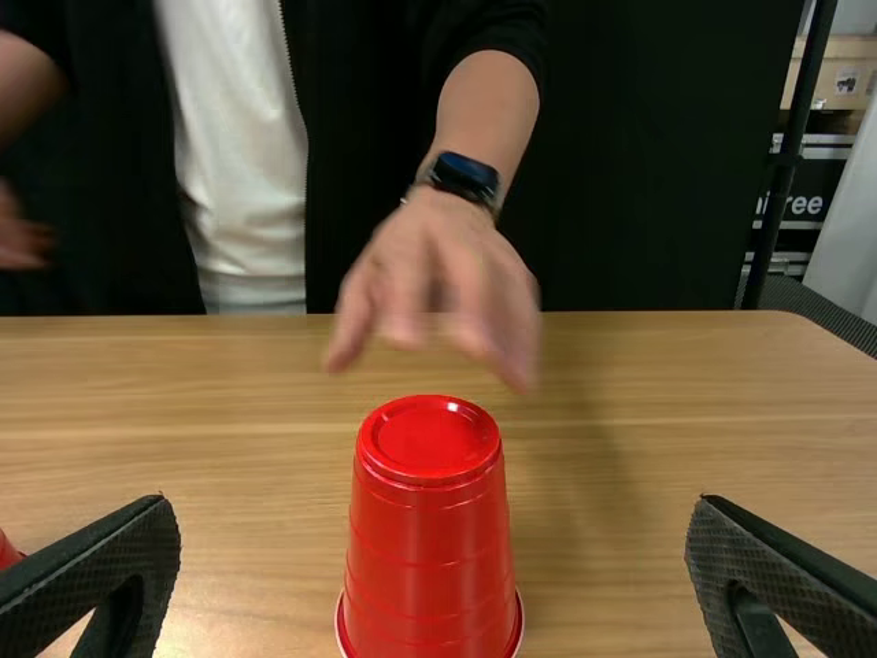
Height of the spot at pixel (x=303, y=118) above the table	21.9 centimeters
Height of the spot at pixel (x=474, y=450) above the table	11.5 centimeters
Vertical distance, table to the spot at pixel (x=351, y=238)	8.1 centimeters
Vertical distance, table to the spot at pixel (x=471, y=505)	10.1 centimeters
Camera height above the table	25.3 centimeters
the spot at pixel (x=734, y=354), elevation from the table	0.0 centimeters
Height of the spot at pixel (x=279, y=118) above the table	21.8 centimeters
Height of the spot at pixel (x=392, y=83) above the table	25.3 centimeters
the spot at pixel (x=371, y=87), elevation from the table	24.9 centimeters
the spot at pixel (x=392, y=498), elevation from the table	10.6 centimeters
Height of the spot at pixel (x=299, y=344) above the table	0.0 centimeters
